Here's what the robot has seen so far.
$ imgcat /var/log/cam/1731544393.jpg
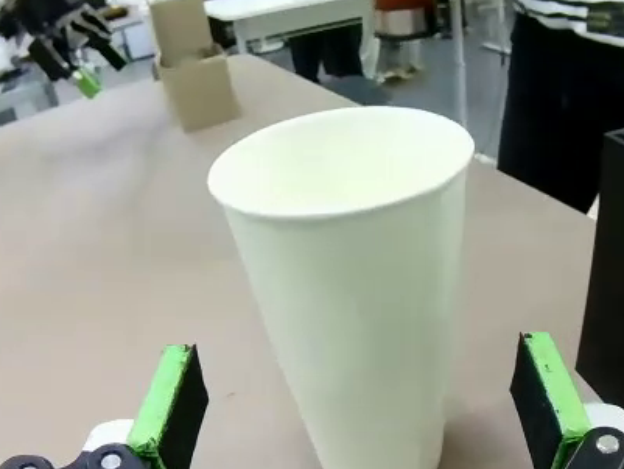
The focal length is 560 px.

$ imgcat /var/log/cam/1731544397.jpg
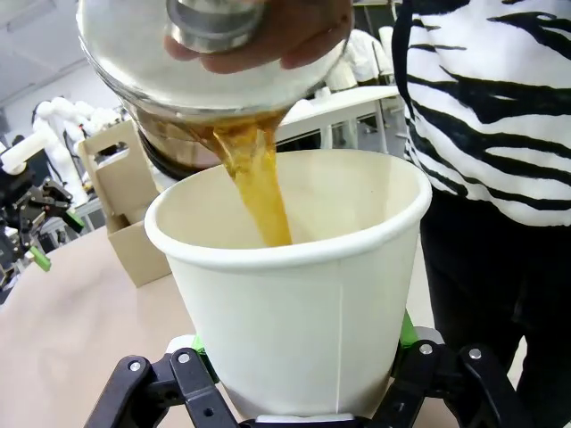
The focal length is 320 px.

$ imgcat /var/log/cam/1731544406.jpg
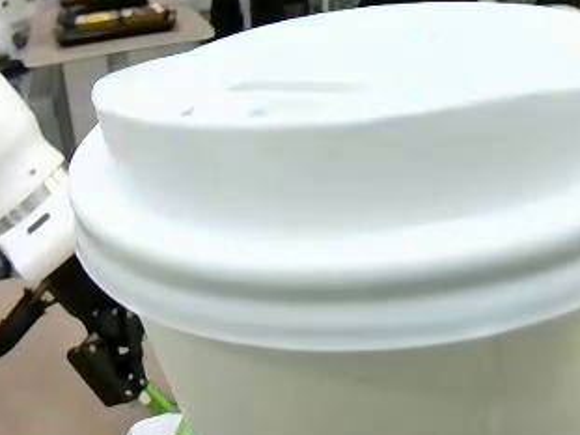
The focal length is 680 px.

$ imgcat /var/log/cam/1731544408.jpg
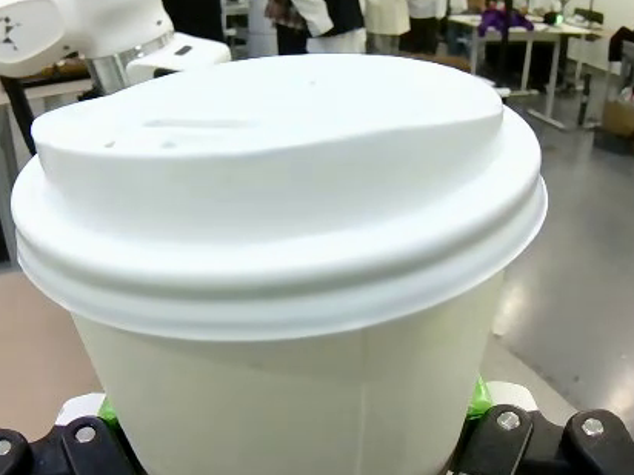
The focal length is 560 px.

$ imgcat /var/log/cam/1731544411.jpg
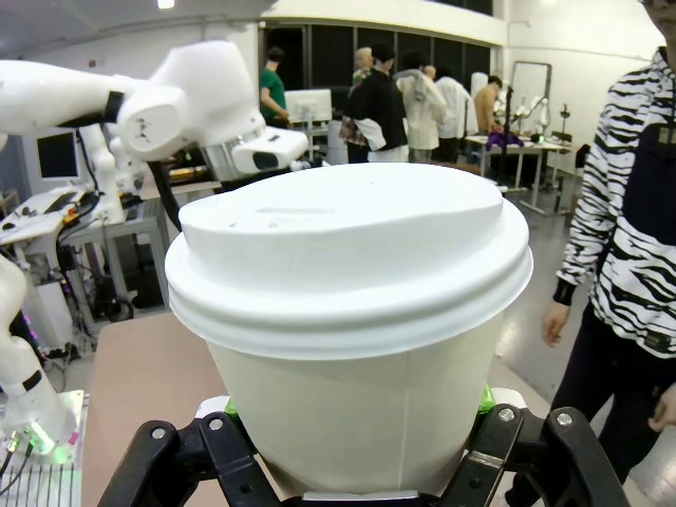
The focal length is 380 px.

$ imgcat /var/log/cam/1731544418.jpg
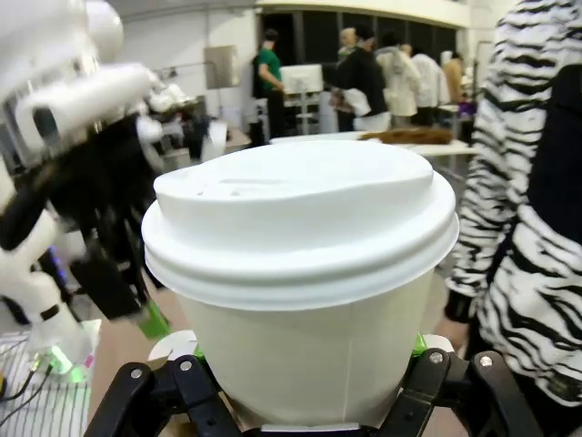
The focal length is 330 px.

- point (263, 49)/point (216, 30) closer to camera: point (263, 49)
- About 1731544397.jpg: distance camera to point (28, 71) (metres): 3.719
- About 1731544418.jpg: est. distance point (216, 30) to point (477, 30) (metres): 5.594
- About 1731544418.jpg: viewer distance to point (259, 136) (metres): 5.269
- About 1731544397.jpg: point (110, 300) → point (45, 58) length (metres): 5.559
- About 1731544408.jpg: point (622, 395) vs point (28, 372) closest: point (28, 372)
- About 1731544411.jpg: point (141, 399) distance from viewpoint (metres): 0.630
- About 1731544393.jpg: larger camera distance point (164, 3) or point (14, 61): point (14, 61)
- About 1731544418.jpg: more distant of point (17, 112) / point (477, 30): point (477, 30)
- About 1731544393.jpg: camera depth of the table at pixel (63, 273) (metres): 0.476
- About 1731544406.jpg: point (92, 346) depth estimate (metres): 0.529
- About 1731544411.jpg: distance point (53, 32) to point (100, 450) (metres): 6.003
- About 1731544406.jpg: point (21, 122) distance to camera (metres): 0.487
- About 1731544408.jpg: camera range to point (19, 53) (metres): 0.400
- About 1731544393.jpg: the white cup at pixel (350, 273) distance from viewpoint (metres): 0.166
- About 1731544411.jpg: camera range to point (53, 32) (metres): 3.621
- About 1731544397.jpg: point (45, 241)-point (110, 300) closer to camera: point (110, 300)
